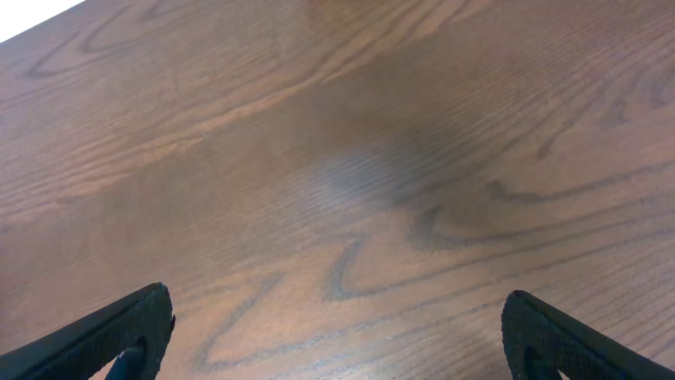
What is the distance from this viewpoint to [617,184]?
285 mm

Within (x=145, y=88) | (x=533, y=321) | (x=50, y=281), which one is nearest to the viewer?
(x=533, y=321)

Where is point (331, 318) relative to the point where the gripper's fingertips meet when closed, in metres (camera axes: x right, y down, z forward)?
(-0.002, 0.078, 0.203)

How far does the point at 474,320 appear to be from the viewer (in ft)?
0.900

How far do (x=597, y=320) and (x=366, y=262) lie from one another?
18.1 cm

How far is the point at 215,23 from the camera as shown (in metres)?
0.453

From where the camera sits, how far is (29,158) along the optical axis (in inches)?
17.40

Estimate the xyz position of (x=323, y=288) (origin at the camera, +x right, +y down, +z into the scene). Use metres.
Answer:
(-0.010, 0.090, 0.308)

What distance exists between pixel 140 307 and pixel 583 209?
0.327 metres

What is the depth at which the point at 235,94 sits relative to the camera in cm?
40.4

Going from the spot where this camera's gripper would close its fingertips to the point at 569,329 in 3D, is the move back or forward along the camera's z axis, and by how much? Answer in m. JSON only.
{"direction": "back", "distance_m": 0.024}

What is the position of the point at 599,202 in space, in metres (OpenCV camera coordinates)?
(0.222, 0.011, 0.284)

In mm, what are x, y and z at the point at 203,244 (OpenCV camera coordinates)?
(-134, 57, 348)

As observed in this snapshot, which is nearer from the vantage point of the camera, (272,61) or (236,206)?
(236,206)

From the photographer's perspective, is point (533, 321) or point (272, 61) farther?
point (272, 61)

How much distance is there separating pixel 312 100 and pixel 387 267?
196mm

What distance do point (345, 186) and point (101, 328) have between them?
275 mm

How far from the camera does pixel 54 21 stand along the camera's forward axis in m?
0.531

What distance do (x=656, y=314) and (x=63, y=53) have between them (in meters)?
0.744

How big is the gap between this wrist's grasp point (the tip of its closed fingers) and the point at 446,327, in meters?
0.218

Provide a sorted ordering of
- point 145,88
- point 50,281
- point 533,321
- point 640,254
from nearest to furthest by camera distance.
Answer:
point 533,321 → point 640,254 → point 50,281 → point 145,88

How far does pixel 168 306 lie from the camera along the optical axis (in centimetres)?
9.6

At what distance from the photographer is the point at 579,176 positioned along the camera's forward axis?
0.963 feet

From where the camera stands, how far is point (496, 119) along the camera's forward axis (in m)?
0.327

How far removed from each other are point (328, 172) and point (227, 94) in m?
0.167

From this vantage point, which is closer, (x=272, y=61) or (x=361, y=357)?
(x=361, y=357)

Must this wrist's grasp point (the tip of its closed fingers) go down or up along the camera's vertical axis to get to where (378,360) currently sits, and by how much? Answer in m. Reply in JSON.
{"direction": "down", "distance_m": 0.106}
